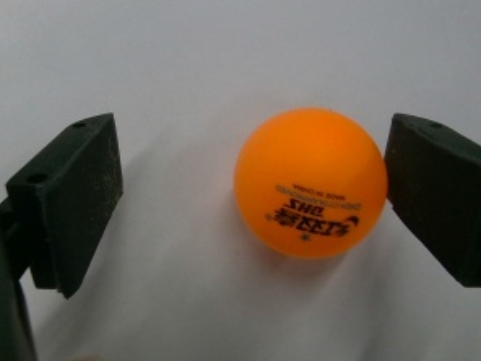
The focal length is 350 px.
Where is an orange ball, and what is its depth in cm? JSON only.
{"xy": [309, 182], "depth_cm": 7.7}
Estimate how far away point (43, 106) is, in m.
0.116
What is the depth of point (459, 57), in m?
0.147
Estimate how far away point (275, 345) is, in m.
0.099
